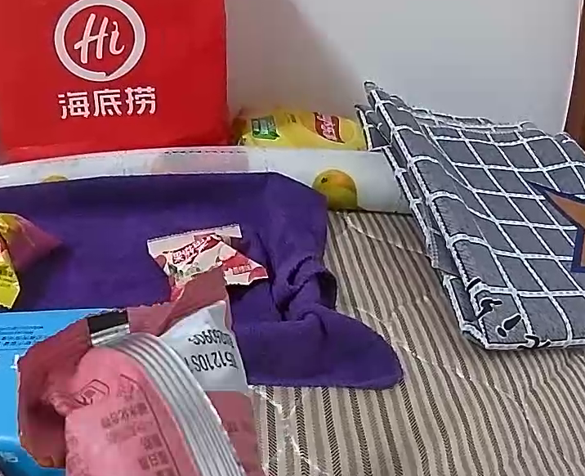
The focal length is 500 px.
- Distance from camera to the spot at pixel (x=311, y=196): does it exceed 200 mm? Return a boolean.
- true
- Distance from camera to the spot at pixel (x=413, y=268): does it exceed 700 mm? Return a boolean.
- false
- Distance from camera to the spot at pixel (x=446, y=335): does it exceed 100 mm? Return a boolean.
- true
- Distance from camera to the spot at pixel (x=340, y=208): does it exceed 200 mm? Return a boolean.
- true
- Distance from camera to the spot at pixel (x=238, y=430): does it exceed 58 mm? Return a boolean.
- true
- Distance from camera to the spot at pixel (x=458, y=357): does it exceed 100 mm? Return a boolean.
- true
